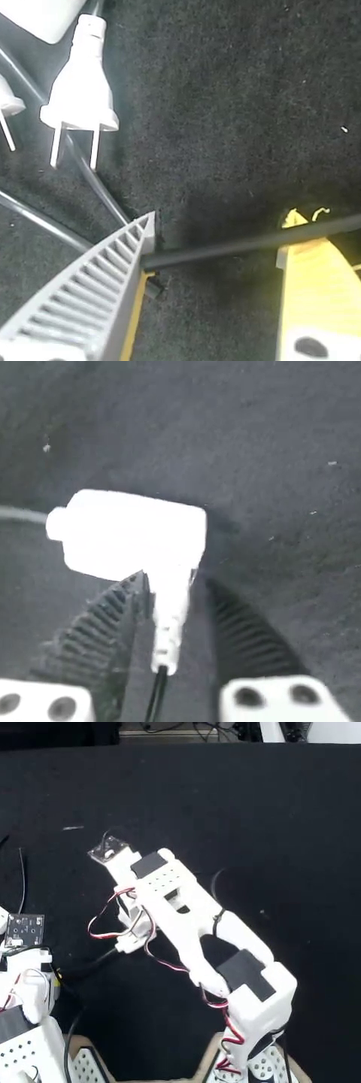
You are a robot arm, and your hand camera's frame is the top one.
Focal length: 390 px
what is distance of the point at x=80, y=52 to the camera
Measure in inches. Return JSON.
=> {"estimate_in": 5.1}
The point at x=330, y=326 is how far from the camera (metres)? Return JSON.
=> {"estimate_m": 0.082}
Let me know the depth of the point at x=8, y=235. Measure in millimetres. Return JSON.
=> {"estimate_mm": 151}
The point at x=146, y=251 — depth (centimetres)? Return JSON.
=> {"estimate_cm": 11.4}
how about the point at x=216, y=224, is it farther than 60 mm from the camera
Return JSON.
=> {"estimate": true}
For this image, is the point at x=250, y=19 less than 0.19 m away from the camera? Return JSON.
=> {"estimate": true}
